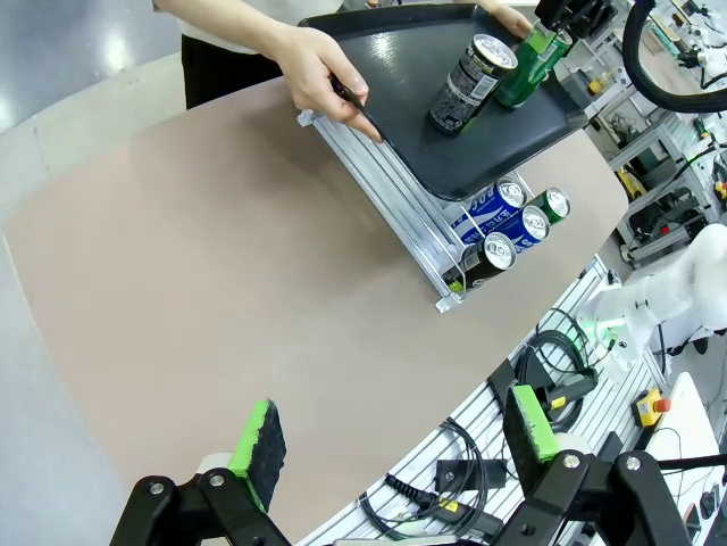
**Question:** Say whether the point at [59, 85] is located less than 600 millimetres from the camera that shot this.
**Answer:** no

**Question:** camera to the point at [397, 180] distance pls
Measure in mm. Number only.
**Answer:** 643

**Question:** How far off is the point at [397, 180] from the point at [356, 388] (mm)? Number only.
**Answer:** 328

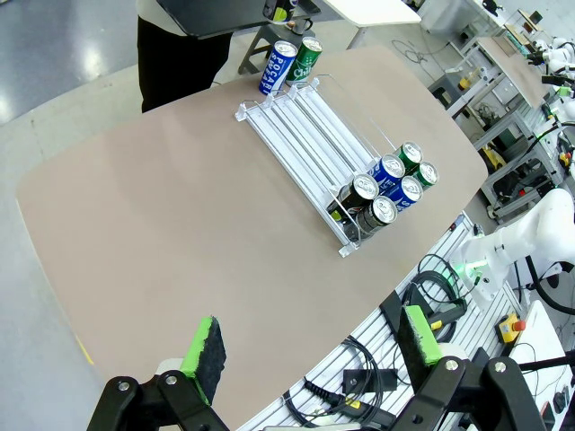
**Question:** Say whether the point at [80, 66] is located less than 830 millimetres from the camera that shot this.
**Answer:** no

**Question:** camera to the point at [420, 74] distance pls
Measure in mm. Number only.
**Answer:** 2705

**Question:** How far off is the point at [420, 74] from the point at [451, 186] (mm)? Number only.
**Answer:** 2387

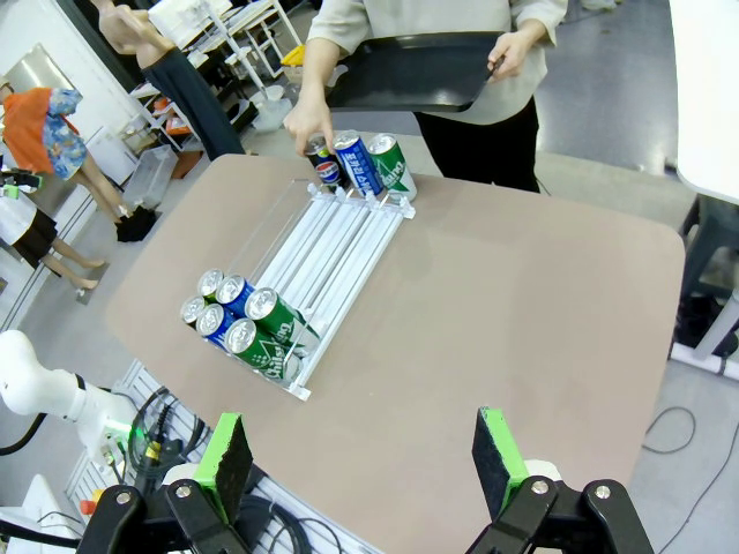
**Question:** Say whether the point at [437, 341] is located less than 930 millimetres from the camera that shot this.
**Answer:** yes

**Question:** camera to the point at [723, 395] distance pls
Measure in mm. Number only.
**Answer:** 1055

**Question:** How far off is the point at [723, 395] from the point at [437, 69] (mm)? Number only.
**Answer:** 1401

